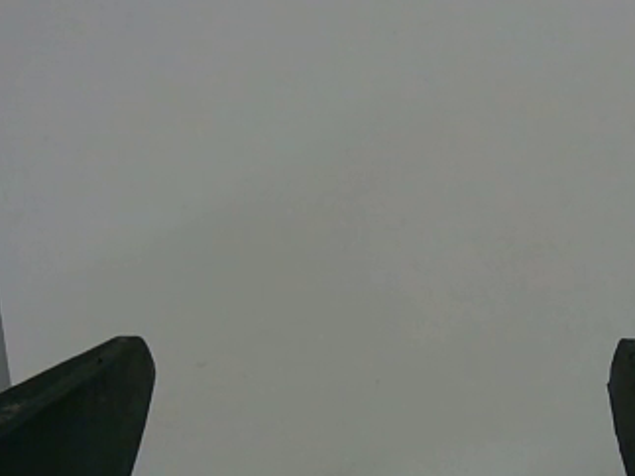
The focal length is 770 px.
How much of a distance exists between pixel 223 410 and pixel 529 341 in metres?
0.155

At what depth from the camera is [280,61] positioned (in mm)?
411

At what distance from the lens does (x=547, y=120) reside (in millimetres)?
329

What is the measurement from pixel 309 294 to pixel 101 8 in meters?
0.242

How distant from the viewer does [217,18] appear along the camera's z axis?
1.444 ft

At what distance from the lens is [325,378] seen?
0.354 meters

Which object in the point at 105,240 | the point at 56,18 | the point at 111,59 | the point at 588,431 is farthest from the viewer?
the point at 56,18

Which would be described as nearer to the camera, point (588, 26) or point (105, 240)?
point (588, 26)

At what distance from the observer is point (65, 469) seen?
0.387 feet

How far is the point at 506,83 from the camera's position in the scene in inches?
13.49

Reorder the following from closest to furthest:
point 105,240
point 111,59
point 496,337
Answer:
point 496,337 → point 105,240 → point 111,59

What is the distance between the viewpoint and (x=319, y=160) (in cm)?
38.4

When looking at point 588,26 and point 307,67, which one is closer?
point 588,26

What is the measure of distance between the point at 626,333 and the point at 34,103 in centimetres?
38.1

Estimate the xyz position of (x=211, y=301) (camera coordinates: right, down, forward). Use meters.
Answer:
(-0.053, 0.033, 0.397)

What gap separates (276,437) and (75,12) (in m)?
0.301

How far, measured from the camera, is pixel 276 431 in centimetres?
36.0

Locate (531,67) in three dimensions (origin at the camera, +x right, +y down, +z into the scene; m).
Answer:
(0.096, -0.076, 0.338)

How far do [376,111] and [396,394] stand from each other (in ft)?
0.446

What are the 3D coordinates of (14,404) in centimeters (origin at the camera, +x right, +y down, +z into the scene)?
(-4.2, 2.3, 11.2)

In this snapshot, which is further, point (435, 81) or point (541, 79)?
point (435, 81)

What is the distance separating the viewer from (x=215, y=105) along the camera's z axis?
1.399 ft

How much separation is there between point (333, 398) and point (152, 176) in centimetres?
16.9
